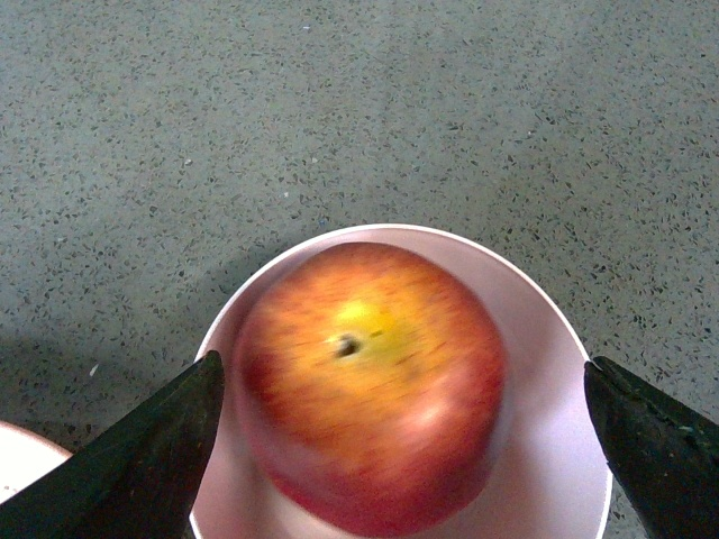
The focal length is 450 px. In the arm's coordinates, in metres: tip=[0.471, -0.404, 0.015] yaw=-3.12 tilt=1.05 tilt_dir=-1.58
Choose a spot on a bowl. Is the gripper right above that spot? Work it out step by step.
Bowl: at (540, 483)
Going straight down, the gripper lands at: (398, 370)
Offset right in the picture ≈ 0.041 m
Offset up in the picture ≈ -0.021 m
Picture right, in the arm's axes = (cos(yaw), sin(yaw)) = (cos(-3.12), sin(-3.12)) = (-1.000, -0.022)
Picture up, in the arm's axes = (-sin(yaw), cos(yaw)) = (0.022, -1.000)
Move = offset right × picture right + offset up × picture up = 0.041 × (-1.000, -0.022) + (-0.021) × (0.022, -1.000) = (-0.041, 0.020) m
Target = tip + move = (0.471, -0.404) + (-0.041, 0.020) = (0.430, -0.384) m
Length of the move = √((-0.041)² + 0.020²) = 0.046 m
Lined up (within 0.02 m)? 0.046 ≥ 0.02, so no
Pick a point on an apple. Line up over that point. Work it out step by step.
Apple: at (367, 367)
Going straight down, the gripper lands at: (398, 370)
Offset right in the picture ≈ -0.008 m
Offset up in the picture ≈ -0.002 m
Picture right, in the arm's axes = (cos(yaw), sin(yaw)) = (cos(-3.12), sin(-3.12)) = (-1.000, -0.022)
Picture up, in the arm's axes = (-sin(yaw), cos(yaw)) = (0.022, -1.000)
Move = offset right × picture right + offset up × picture up = -0.008 × (-1.000, -0.022) + (-0.002) × (0.022, -1.000) = (0.008, 0.002) m
Target = tip + move = (0.471, -0.404) + (0.008, 0.002) = (0.479, -0.402) m
Length of the move = √(0.008² + 0.002²) = 0.008 m
Lined up to begin with (within 0.02 m)? 0.008 < 0.02, so yes
